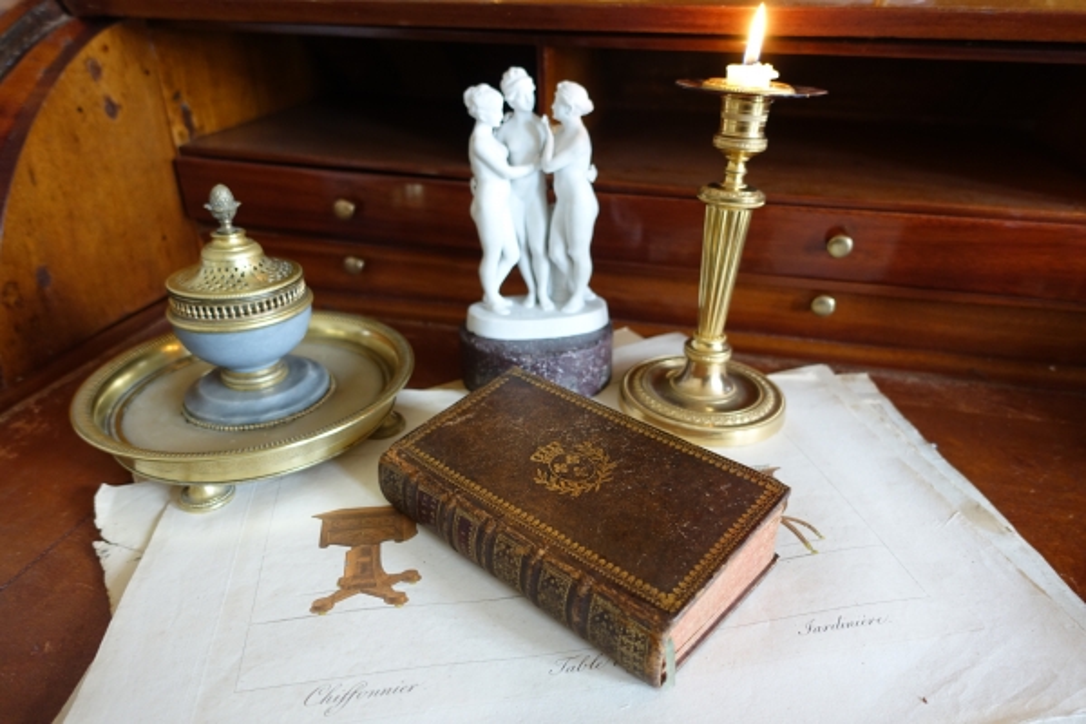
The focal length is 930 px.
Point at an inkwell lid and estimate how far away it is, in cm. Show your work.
Location: (234, 281)
Endpoints: (174, 272), (312, 299)
Span in pixels = √((312 − 174)² + (299 − 272)²) = 141 px
Real span ≈ 8.4 cm
Distance from the camera = focal length × real span / span in pixels = 930 × 8.4 / 141 = 55.4 cm
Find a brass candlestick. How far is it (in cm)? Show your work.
Location: (706, 357)
Endpoints: (699, 440), (746, 89)
Span in pixels = √((746 − 699)² + (440 − 89)²) = 354 px
Real span ≈ 24.1 cm
Distance from the camera = focal length × real span / span in pixels = 930 × 24.1 / 354 = 63.3 cm
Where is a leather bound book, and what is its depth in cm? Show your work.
Location: (590, 514)
Endpoints: (402, 438), (753, 583)
Span in pixels = √((753 − 402)² + (583 − 438)²) = 380 px
Real span ≈ 20.4 cm
Distance from the camera = focal length × real span / span in pixels = 930 × 20.4 / 380 = 49.9 cm
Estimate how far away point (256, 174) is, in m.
0.74
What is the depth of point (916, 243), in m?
0.64
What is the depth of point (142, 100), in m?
0.72
